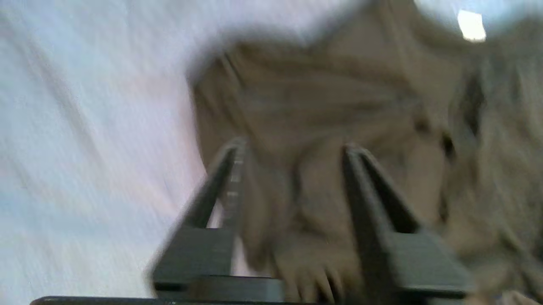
does the spot at pixel [216, 78] sit further than 42 centimetres away from the lens
Return a boolean. -> False
Nearer to camera: the spot at pixel [380, 14], or the spot at pixel [44, 176]? -> spot at pixel [44, 176]
Which object, the spot at pixel [60, 151] or the spot at pixel [172, 202], has more distance to the camera? -> spot at pixel [172, 202]
What's the distance from my viewpoint to the spot at pixel [463, 213] in cm? Digits only. -> 26.0
Could you estimate how far the spot at pixel [218, 69] is from the camera in cm? Digits only. -> 17.8
I need the actual distance from the spot at pixel [216, 78] to the spot at pixel [463, 213], not the on-screen one. Give it in cm. Digits only. -> 25.6
How far is the spot at pixel [44, 176] away from the spot at pixel [380, 14] in cm? Digits only. -> 25.1
